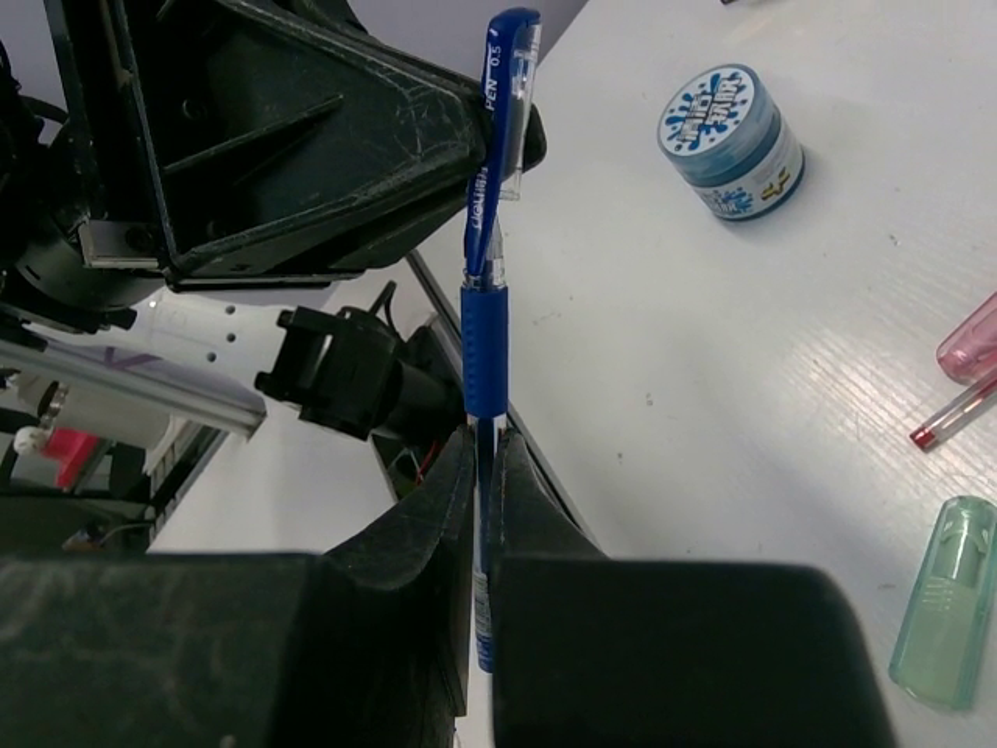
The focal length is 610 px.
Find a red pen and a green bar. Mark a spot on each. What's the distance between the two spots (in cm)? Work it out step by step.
Red pen: pixel (954, 412), depth ≈ 27.3 cm
Green bar: pixel (947, 624), depth ≈ 24.0 cm
Gap across the image ≈ 8.6 cm
Depth gap = 27.3 − 24.0 = 3.3 cm
Straight-line distance = √(gap across the image² + depth gap²) = √(8.6² + 3.3²) = 9.2 cm
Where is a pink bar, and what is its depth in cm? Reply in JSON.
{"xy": [969, 335], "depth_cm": 27.4}
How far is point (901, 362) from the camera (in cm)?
29.7
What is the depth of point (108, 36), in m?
0.148
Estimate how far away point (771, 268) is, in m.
0.363
